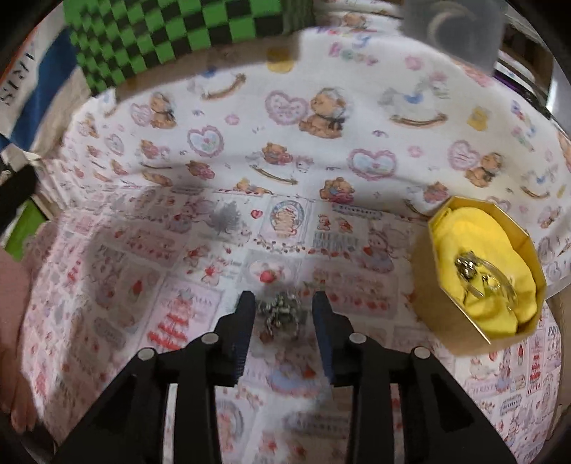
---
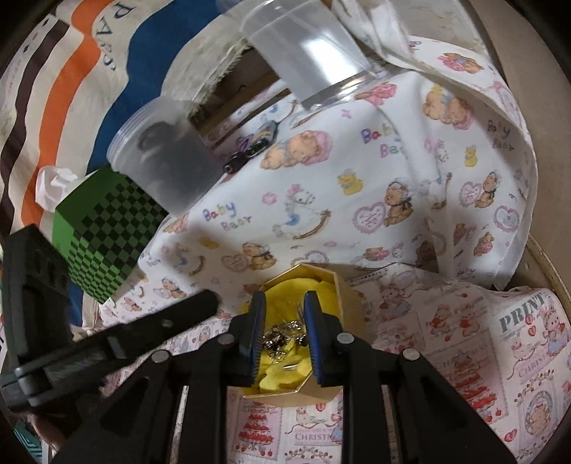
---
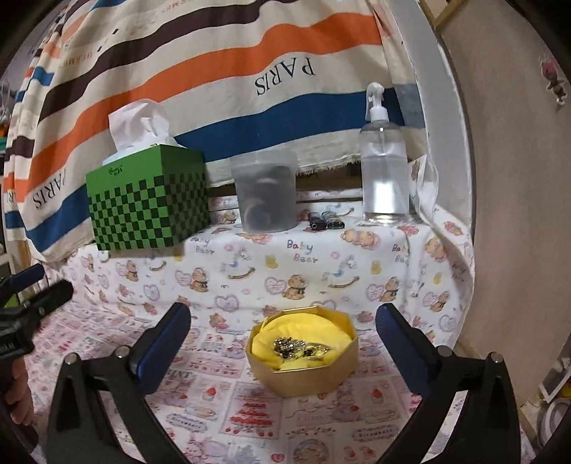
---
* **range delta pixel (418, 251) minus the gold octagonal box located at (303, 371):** 2.5 inches.
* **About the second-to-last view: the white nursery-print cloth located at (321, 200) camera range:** 5.8 inches.
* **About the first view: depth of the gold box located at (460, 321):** 3.5 inches.
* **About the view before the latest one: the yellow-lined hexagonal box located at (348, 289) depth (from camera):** 6.2 inches.
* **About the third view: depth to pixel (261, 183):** 10.4 inches.
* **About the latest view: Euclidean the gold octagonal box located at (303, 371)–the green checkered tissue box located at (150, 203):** 10.2 inches.
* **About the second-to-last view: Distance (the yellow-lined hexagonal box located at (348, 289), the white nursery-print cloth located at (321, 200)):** 2.8 inches.
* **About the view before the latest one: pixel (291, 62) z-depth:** 5.3 inches.
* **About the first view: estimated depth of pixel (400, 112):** 4.1 inches.
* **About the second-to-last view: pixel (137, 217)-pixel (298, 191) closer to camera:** Pixel (298, 191).
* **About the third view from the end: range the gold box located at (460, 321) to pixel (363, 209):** 4.8 inches.
